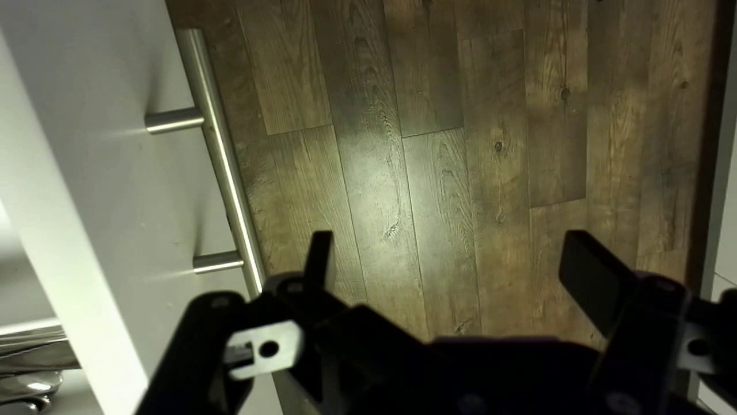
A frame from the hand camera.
Q: In this picture, how far from the camera is the point at (331, 357)?
A: Roughly 0.094 metres
Q: From where the camera sits, does the point at (201, 300) lie nearer than the point at (702, 81)? (Y/N)
A: Y
Q: Estimate the distance between the camera and the point at (78, 365).
A: Roughly 0.253 metres
Q: Give me the depth of the point at (347, 257).
A: Roughly 1.073 metres
